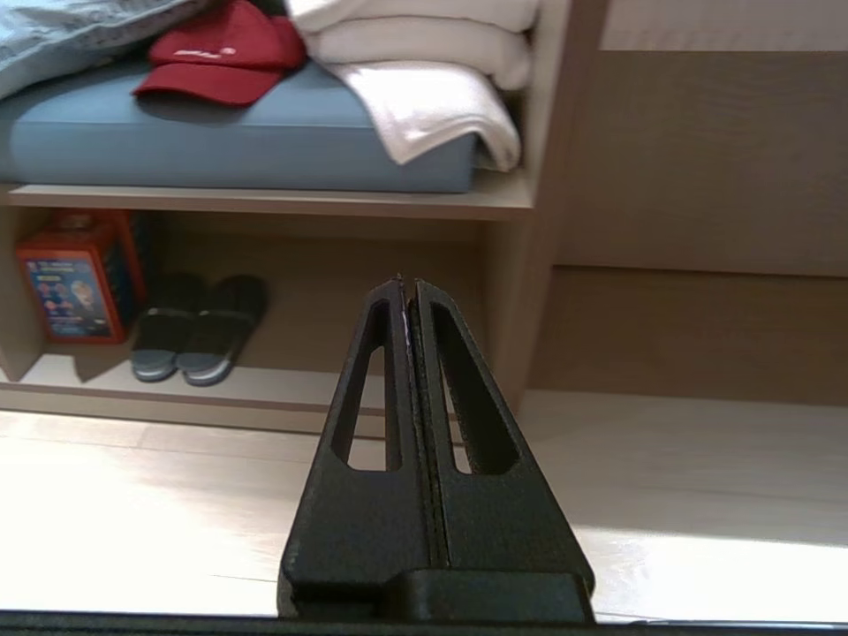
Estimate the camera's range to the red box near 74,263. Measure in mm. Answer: 929 mm
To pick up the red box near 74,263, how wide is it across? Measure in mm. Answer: 155 mm
